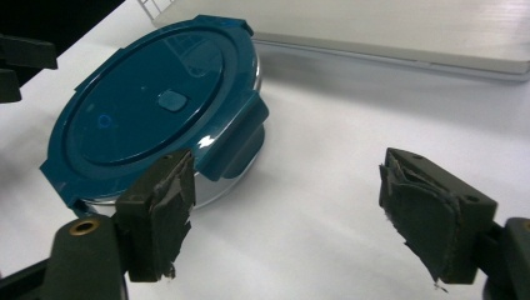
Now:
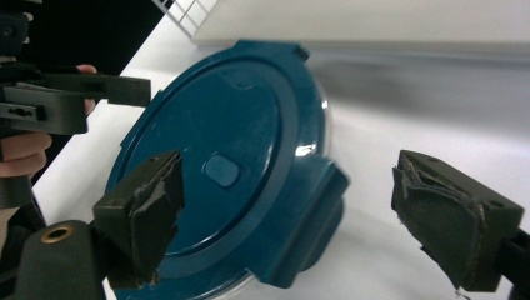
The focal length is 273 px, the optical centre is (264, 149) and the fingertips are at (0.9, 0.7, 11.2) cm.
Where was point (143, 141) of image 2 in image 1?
[100, 84]
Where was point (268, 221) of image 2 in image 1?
[204, 130]
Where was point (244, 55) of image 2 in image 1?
[200, 25]
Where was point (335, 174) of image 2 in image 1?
[258, 103]
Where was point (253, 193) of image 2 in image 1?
[196, 112]
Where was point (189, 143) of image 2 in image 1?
[145, 83]
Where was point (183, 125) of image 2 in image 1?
[141, 72]
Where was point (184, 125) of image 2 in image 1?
[142, 72]
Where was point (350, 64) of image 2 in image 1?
[289, 55]
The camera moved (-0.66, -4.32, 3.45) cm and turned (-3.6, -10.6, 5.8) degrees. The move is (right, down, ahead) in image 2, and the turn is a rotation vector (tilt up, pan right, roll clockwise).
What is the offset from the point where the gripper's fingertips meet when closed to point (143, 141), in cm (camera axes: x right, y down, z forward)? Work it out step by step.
Same point in image 1: (100, 84)
Lens distortion: small
Without the rotation = (100, 84) rotated by (3.6, 10.6, -5.8) degrees = (155, 86)
Disparity in y = 86 - 141 = -55 px
Pixels from centre = 86 - 149 = -63 px
Depth = (focal length · move down - pixels from centre · move ahead) / disparity = (273 · (-4.32) - (-63) · 3.45) / (-55) = (-1179.36 - (-217.35)) / (-55) = -962.01 / (-55) = 17.5 cm
Right of the camera = (x - centre x) · depth / focal length = (143 - 264) · 17.5 / 273 = -7.8 cm
Down from the camera = (y - centre y) · depth / focal length = (141 - 149) · 17.5 / 273 = -0.5 cm
From the fingertips = (right, down, depth) - fingertips = (-7.8, -0.5, 17.5) - (0.9, 0.7, 11.2) = (-8.7, -1.2, 6.3) cm
Is that point where the fingertips would close? no
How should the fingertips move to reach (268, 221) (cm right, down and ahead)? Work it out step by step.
Same point in image 1: (204, 130)
Lens distortion: small
Without the rotation = (204, 130) rotated by (3.6, 10.6, -5.8) degrees = (253, 117)
Disparity in y = 117 - 221 = -104 px
Pixels from centre = 117 - 149 = -32 px
Depth = (focal length · move down - pixels from centre · move ahead) / disparity = (273 · (-4.32) - (-32) · 3.45) / (-104) = (-1179.36 - (-110.4)) / (-104) = -1068.96 / (-104) = 10.3 cm
Right of the camera = (x - centre x) · depth / focal length = (268 - 264) · 10.3 / 273 = 0.2 cm
Down from the camera = (y - centre y) · depth / focal length = (221 - 149) · 10.3 / 273 = 2.7 cm
From the fingertips = (right, down, depth) - fingertips = (0.2, 2.7, 10.3) - (0.9, 0.7, 11.2) = (-0.7, 2.0, -0.9) cm
Is that point where the fingertips would close? maybe
